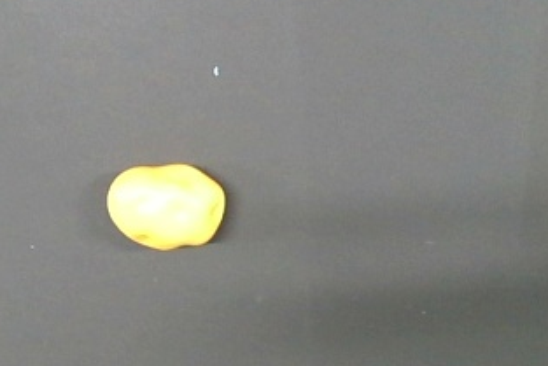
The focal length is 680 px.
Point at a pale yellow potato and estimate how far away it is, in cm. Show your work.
Location: (165, 207)
Endpoints: (107, 207), (223, 207)
Size in pixels = 223 - 107 = 116 px
Physical size: about 9.2 cm
Distance = focal length * physical size / size in pixels = 680 * 9.2 / 116 = 53.9 cm
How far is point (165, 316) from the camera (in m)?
0.609
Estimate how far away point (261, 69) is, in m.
0.554
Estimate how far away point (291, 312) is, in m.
0.608
